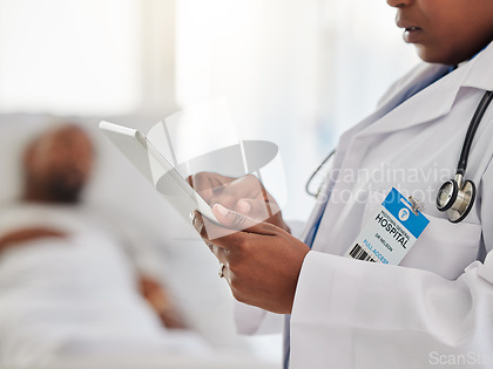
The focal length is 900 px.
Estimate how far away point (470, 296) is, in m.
0.827
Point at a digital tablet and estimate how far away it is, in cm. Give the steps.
Location: (157, 170)
Edge pixels: (101, 121), (217, 221)
Size in the image = √((217 - 101)² + (221 - 121)²) = 153 px
True size ≈ 14.2 cm
Depth = focal length · true size / size in the image = 900 · 14.2 / 153 = 83.5 cm
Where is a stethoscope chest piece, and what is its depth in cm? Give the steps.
Location: (456, 198)
Edge pixels: (448, 219), (461, 176)
Size in the image = √((461 - 448)² + (219 - 176)²) = 45 px
True size ≈ 4.3 cm
Depth = focal length · true size / size in the image = 900 · 4.3 / 45 = 86.0 cm
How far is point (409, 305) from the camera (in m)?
0.821
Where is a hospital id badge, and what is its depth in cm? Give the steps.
Location: (389, 232)
Edge pixels: (362, 259), (411, 205)
Size in the image = √((411 - 362)² + (259 - 205)²) = 73 px
True size ≈ 7.3 cm
Depth = focal length · true size / size in the image = 900 · 7.3 / 73 = 90.0 cm
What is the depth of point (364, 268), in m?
0.850
